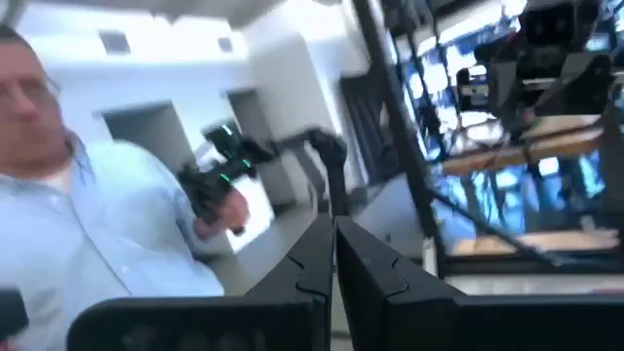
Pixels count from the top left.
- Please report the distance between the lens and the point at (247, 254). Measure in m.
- 3.001 meters
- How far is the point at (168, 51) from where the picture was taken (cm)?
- 280.2 centimeters
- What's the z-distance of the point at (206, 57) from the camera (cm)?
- 305.8 centimeters
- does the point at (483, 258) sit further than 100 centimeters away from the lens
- no
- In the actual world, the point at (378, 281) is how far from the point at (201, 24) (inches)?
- 139.7 inches
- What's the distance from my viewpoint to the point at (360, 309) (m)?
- 0.077 meters
